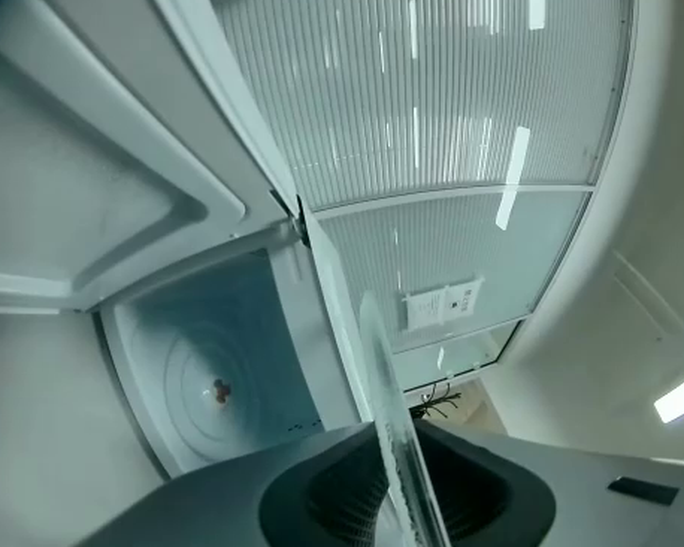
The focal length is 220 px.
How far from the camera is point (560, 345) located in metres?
1.739

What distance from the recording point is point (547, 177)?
0.730 m

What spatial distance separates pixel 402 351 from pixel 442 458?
1.485m

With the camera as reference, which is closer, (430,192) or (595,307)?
(430,192)

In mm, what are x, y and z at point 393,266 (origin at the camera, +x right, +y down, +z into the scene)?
(227, -33, 992)

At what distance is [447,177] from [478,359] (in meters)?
1.896

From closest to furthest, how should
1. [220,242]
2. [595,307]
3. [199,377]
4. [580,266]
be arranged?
[220,242], [199,377], [580,266], [595,307]

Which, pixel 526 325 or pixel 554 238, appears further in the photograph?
pixel 526 325

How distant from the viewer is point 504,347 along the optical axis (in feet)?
5.790

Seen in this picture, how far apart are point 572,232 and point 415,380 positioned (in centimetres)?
175.4

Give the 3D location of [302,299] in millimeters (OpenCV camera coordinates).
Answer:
(-30, 19, 169)

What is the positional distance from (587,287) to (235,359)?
246.3cm

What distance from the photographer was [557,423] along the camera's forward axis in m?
1.284

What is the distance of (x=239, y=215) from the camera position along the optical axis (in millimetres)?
134

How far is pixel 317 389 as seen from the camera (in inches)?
6.50

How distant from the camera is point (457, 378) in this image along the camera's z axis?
1945 mm

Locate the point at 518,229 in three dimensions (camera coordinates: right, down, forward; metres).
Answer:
(0.853, -0.253, 0.901)

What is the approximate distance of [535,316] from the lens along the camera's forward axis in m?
1.371

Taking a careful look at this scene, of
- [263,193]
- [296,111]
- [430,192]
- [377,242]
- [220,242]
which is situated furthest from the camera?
[377,242]

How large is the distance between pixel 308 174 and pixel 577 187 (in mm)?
1259

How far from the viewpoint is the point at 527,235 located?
92.6cm

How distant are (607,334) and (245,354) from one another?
2937mm
